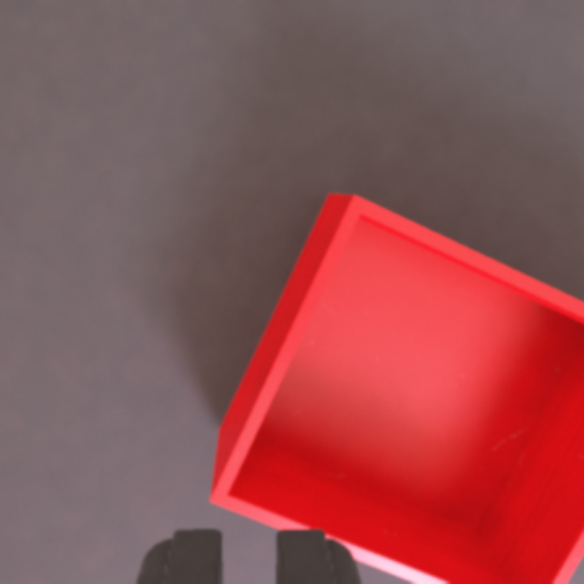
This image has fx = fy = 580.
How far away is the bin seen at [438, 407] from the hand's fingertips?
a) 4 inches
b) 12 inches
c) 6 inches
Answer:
c
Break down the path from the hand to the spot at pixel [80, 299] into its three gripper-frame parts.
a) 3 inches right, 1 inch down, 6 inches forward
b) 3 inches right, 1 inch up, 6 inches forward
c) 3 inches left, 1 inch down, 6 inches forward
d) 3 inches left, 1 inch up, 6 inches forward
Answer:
d
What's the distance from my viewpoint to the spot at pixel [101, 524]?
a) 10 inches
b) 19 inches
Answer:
a
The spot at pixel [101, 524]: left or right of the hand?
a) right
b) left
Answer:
b
